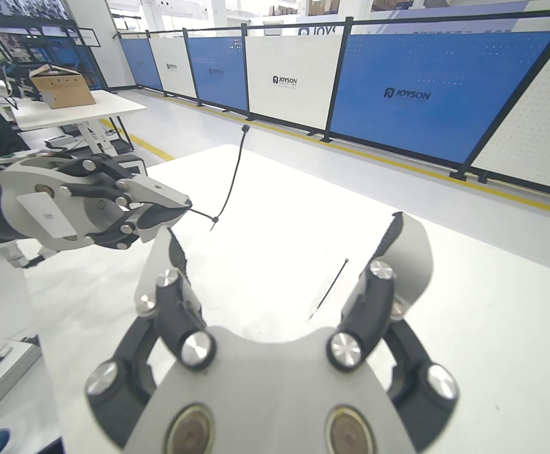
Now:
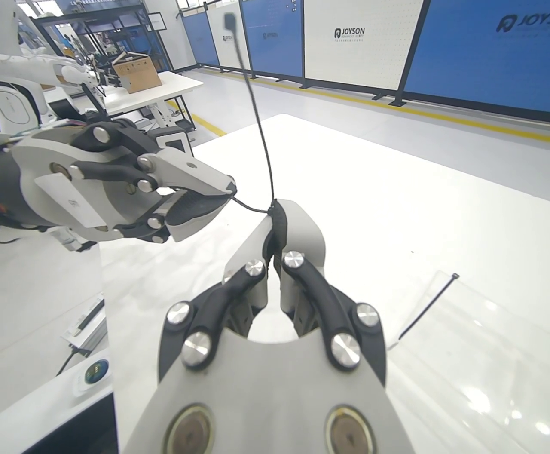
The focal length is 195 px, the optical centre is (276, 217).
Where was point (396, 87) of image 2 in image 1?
[324, 128]
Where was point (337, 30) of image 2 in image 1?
[275, 77]
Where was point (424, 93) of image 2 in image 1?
[344, 133]
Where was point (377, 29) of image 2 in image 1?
[306, 81]
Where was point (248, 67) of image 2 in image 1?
[194, 95]
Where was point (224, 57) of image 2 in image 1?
[168, 83]
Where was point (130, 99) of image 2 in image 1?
[52, 115]
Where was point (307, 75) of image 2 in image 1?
[251, 110]
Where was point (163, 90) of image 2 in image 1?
[97, 110]
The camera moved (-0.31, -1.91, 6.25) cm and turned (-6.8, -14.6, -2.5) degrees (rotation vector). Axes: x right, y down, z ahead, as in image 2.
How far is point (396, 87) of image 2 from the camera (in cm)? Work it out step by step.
Match in image 1: (324, 128)
Lens distortion: small
Corrected for the turn = (324, 128) rotated by (6.8, 14.6, 2.5) degrees = (393, 90)
Shift in x = 393 - 396 = -3 px, too small to triangulate
Estimated depth ≈ 202.5 cm
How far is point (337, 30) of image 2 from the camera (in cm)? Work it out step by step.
Match in image 1: (275, 77)
Lens distortion: small
Corrected for the turn = (275, 77) rotated by (6.8, 14.6, 2.5) degrees = (336, 33)
Shift in y = 33 - 30 = 3 px, too small to triangulate
Estimated depth ≈ 212.4 cm
